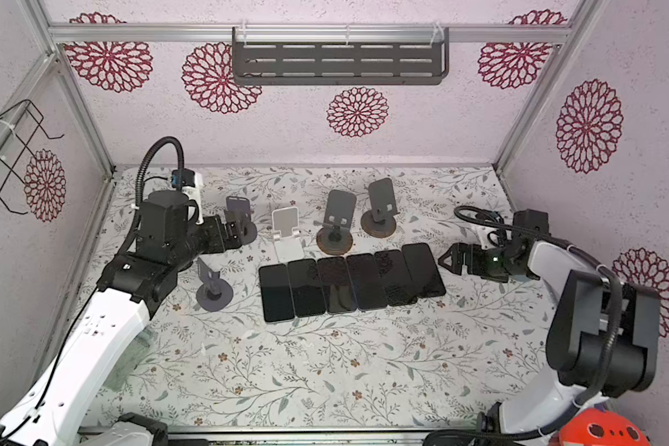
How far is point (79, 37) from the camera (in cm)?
95.1
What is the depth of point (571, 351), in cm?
48.6
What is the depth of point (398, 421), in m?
0.804
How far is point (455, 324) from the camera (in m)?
0.928
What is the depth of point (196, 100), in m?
1.109
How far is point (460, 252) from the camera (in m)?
0.875
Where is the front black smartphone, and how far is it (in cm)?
(365, 273), 100.9 cm
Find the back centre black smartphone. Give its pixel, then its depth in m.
(280, 307), 0.948 m
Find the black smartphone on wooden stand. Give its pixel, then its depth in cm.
(307, 291), 99.0 cm
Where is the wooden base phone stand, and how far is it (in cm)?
(335, 238), 106.1 cm
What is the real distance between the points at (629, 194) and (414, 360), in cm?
54.4
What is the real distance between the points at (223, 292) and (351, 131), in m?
0.585
